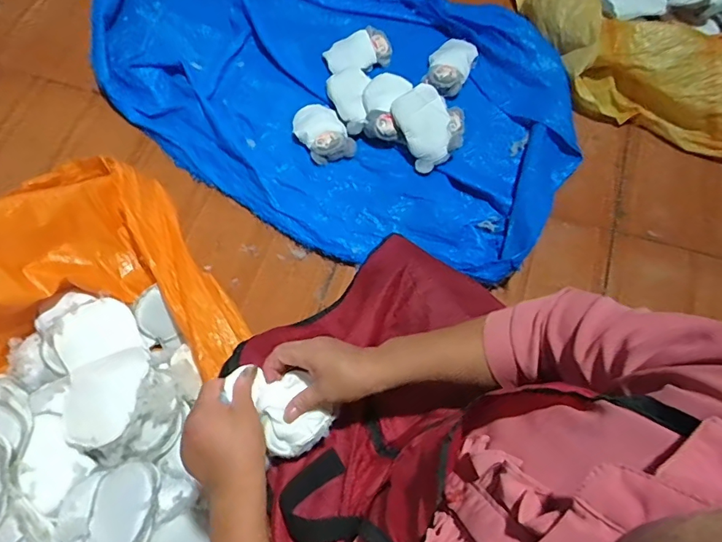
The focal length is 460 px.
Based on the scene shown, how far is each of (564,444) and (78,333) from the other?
35.58 inches

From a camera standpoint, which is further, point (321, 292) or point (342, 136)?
point (342, 136)

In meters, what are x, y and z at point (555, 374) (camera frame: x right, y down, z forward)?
(0.186, 0.099, 0.443)

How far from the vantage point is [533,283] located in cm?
106.0

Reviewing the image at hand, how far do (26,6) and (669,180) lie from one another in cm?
196.0

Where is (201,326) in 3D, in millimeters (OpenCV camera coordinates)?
(-299, 104, 869)

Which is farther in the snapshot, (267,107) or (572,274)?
(267,107)

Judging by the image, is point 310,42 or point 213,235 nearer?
point 213,235

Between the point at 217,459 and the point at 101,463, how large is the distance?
494mm

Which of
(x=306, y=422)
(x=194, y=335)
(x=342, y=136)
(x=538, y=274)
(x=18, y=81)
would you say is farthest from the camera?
(x=18, y=81)

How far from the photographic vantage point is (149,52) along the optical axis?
1325 millimetres

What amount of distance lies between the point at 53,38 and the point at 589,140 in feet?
5.108

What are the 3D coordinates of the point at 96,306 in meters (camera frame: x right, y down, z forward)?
(-0.517, 0.070, 0.906)

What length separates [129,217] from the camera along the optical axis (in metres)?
0.947

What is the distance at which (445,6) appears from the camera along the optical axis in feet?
4.283

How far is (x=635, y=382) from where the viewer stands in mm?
311

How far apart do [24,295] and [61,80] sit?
2.559ft

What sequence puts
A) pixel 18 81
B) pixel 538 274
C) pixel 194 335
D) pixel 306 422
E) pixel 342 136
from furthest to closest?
1. pixel 18 81
2. pixel 342 136
3. pixel 538 274
4. pixel 194 335
5. pixel 306 422

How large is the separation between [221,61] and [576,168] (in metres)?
0.988

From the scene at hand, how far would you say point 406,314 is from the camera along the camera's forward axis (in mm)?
657

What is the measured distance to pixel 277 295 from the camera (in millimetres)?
1067

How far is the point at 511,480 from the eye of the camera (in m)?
0.254

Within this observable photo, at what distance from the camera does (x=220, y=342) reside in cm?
86.5
